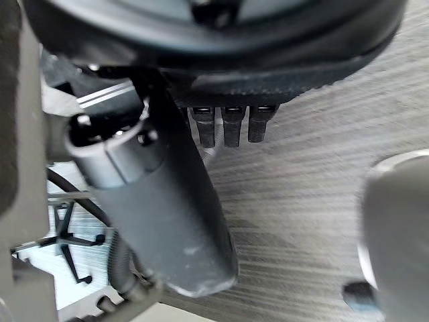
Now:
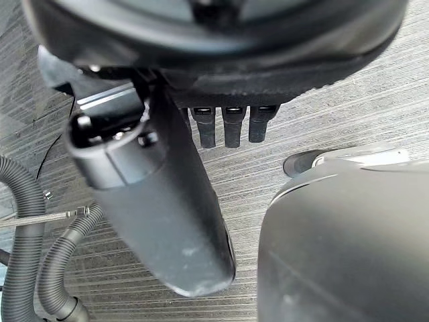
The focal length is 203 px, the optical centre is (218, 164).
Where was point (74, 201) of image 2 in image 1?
hidden
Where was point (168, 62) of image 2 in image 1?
on the gripper
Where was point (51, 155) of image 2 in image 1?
hidden
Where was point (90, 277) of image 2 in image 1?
hidden
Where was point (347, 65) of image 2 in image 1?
on the gripper
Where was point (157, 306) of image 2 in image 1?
hidden
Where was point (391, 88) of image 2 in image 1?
out of view
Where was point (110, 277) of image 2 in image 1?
hidden
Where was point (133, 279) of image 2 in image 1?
hidden
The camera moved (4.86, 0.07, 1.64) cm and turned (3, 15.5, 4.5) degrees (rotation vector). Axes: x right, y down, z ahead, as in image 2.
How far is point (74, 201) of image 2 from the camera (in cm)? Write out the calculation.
Match in image 1: hidden, so can't triangulate
Depth ~ 76.9 cm
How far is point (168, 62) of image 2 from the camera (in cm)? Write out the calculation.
Match in image 1: it moves with the camera, so can't triangulate
Depth ~ 4.6 cm
